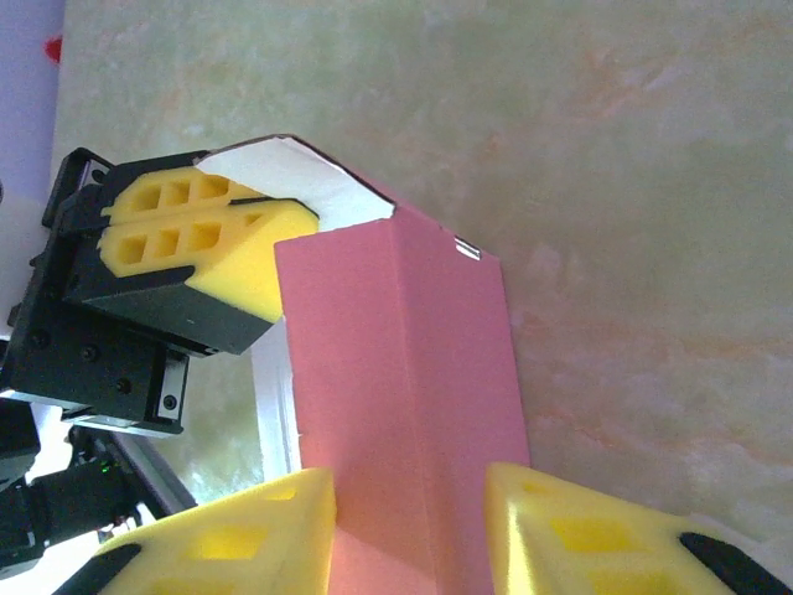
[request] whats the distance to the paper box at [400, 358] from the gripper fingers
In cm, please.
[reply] 2.6 cm
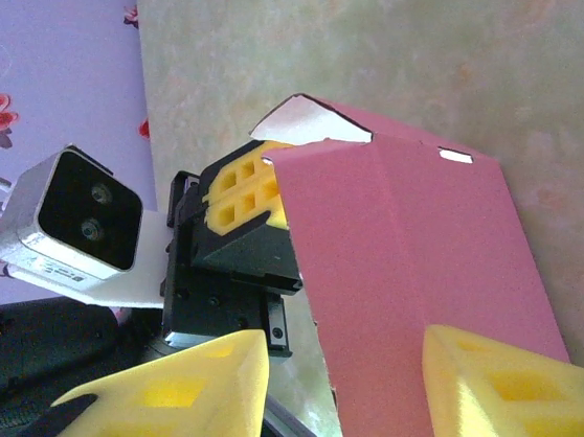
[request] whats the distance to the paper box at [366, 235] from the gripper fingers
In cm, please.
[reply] 2.9 cm
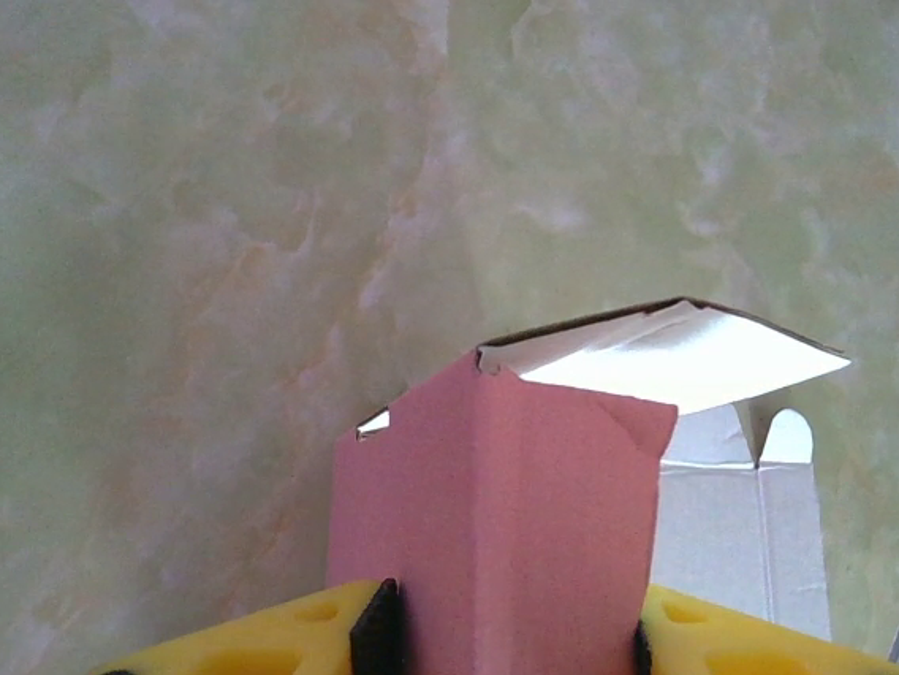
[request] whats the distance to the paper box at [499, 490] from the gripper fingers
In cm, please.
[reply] 3.4 cm
